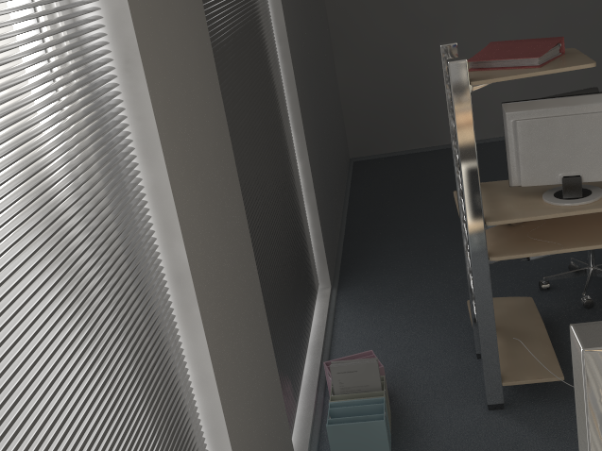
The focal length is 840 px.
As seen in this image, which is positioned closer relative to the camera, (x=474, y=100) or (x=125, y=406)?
(x=125, y=406)

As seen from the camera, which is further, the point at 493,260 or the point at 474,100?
the point at 474,100

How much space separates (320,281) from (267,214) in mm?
1522

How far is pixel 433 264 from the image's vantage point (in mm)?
5405

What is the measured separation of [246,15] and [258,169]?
0.76 metres

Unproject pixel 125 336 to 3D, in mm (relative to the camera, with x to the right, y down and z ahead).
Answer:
(-387, 244, 1834)

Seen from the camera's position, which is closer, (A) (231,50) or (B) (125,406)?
(B) (125,406)

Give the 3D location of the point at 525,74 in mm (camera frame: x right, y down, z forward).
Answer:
(860, -580, 3228)

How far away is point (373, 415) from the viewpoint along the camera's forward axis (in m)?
3.52

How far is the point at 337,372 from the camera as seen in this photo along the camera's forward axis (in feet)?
12.2

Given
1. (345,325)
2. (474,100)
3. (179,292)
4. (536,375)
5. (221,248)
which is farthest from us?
(474,100)

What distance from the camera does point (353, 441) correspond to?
3.51 metres

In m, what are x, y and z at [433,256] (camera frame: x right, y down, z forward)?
(0.87, 0.20, 5.54)

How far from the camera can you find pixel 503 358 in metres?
3.89

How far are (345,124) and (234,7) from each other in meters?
4.42

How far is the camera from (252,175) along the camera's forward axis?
3560 millimetres

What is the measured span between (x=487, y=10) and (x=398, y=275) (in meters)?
3.33

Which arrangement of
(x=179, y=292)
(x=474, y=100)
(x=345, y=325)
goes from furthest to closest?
(x=474, y=100) → (x=345, y=325) → (x=179, y=292)

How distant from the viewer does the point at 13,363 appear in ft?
4.45

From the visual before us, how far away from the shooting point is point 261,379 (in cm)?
286

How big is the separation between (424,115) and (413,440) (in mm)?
4771

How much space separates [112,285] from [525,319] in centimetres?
286

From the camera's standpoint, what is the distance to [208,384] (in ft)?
7.53
